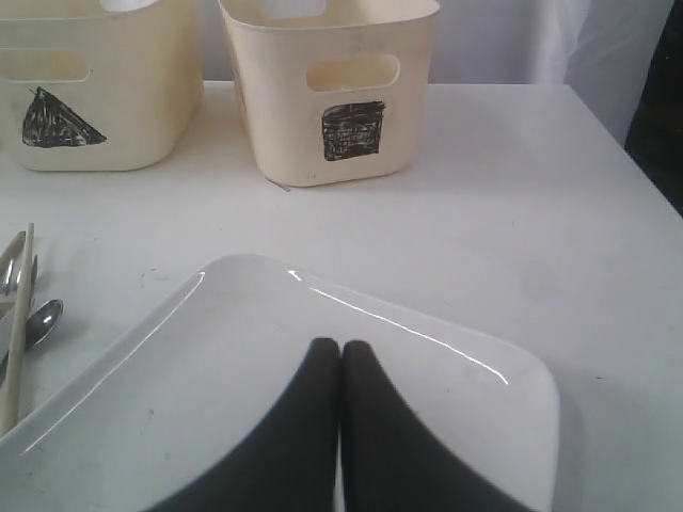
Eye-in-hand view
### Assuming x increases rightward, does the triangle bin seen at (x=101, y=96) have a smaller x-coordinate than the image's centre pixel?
Yes.

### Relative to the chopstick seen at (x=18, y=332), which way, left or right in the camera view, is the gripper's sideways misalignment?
Right.

